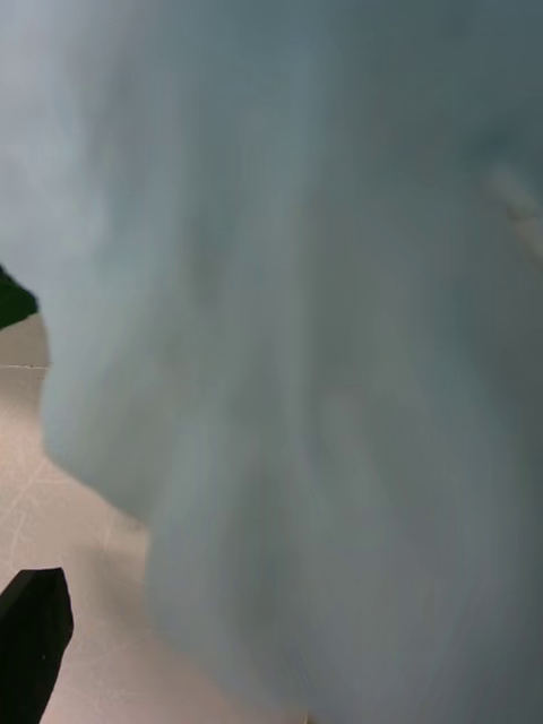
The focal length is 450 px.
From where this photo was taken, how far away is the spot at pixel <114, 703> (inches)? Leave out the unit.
5
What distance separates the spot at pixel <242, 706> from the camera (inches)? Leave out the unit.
5
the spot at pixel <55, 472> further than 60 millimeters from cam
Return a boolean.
true
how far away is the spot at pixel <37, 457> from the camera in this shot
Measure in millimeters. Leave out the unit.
121
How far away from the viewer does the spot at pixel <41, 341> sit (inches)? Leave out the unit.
4
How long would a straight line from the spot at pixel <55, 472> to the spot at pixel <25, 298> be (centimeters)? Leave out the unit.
5
